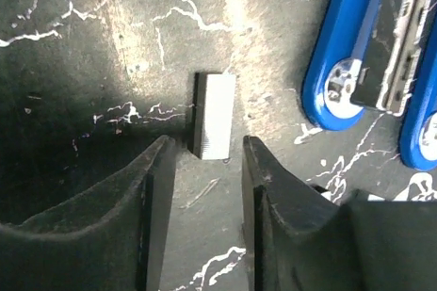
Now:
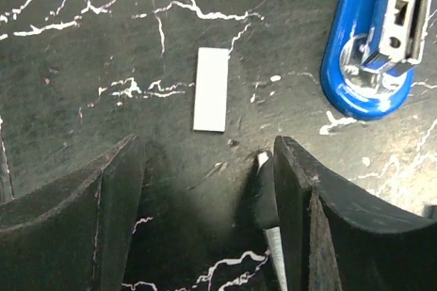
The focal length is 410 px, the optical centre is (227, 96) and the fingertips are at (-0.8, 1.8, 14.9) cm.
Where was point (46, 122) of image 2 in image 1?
[34, 160]
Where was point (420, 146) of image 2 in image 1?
[359, 146]
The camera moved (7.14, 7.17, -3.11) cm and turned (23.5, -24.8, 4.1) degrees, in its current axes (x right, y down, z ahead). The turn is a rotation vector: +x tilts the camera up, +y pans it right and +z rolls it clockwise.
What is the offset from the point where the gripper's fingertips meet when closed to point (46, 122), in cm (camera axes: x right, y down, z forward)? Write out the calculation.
Match in image 1: (34, 160)
Lens distortion: small
Without the rotation = (34, 160) rotated by (-23.5, 24.8, -4.1) degrees = (223, 349)
Disparity in y = 349 − 122 = 227 px
Pixels from centre = 349 − 96 = 253 px
Depth = (focal length × move down − pixels from centre × move ahead) / disparity = (410 × 7.17 − 253 × (-3.11)) / 227 = (2939.7 − (-786.83)) / 227 = 3726.53 / 227 = 16.4 cm
Right of the camera = (x − centre x) × depth / focal length = (46 − 227) × 16.4 / 410 = -7.2 cm
Down from the camera = (y − centre y) × depth / focal length = (122 − 96) × 16.4 / 410 = 1.0 cm
Offset = (right, down, depth) − fingertips = (-7.2, 1.0, 16.4) − (-0.8, 1.8, 14.9) = (-6.4, -0.8, 1.5) cm
Between the fingers? no
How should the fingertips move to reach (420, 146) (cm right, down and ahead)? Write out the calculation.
Match in image 1: (359, 146)
Lens distortion: small
Without the rotation = (359, 146) rotated by (-23.5, 24.8, -4.1) degrees = (674, 368)
Disparity in x = 674 − 420 = 254 px
Pixels from centre = 674 − 227 = 447 px
Depth = (focal length × move right − pixels from centre × move ahead) / disparity = (410 × 7.14 − 447 × (-3.11)) / 254 = (2927.4 − (-1390.17)) / 254 = 4317.57 / 254 = 17.0 cm
Right of the camera = (x − centre x) × depth / focal length = (420 − 227) × 17.0 / 410 = 8.0 cm
Down from the camera = (y − centre y) × depth / focal length = (146 − 96) × 17.0 / 410 = 2.1 cm
Offset = (right, down, depth) − fingertips = (8.0, 2.1, 17.0) − (-0.8, 1.8, 14.9) = (8.8, 0.3, 2.1) cm
Between the fingers? no
